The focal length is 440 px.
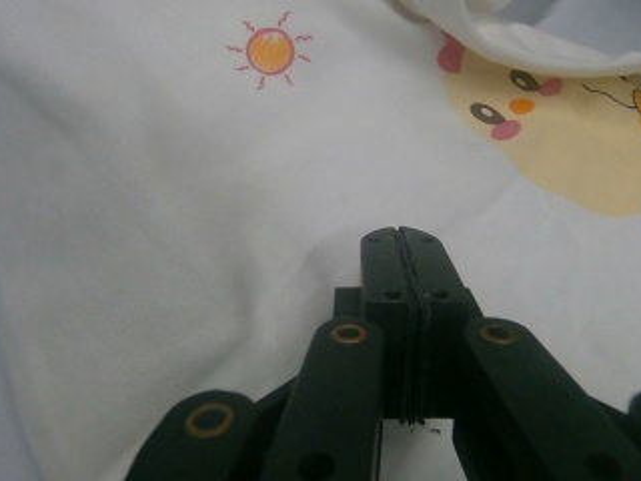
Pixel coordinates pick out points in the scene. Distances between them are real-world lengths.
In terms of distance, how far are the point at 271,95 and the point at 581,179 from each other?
0.352 feet

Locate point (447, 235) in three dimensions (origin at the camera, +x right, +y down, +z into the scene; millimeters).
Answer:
(35, -1, 118)

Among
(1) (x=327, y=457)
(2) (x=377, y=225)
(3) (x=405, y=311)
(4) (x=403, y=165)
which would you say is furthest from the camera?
(4) (x=403, y=165)

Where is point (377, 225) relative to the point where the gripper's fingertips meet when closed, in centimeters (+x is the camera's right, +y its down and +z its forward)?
(-0.4, -1.1, -0.8)

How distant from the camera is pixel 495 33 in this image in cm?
17.2

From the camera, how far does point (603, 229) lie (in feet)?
0.434

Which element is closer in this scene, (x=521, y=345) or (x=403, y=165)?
(x=521, y=345)

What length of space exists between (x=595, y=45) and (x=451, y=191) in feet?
0.429

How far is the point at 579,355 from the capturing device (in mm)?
108

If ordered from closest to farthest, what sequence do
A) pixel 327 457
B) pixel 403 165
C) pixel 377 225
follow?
pixel 327 457, pixel 377 225, pixel 403 165

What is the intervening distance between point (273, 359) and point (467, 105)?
11.9cm

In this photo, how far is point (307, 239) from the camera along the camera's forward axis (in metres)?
0.099

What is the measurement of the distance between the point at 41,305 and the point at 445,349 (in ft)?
0.239

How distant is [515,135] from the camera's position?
15.0 centimetres

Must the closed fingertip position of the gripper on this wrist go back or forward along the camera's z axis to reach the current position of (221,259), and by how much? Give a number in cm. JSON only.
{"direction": "back", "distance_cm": 2.0}

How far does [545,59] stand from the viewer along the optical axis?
0.162 metres

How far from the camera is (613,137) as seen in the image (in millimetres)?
157

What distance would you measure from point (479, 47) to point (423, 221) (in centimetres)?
8.7

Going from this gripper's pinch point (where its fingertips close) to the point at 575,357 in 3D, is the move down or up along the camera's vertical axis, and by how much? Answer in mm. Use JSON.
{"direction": "down", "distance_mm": 23}

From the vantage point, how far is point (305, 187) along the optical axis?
4.21 inches

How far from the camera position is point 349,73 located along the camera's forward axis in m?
0.148

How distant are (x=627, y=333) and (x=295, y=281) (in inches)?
3.67

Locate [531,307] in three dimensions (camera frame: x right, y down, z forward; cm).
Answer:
(5.7, 1.8, 11.3)

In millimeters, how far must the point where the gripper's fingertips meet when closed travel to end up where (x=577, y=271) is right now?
58

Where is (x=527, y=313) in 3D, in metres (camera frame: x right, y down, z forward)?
(0.055, 0.020, 0.112)

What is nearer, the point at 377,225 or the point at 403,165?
the point at 377,225

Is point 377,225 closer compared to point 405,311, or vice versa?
point 405,311
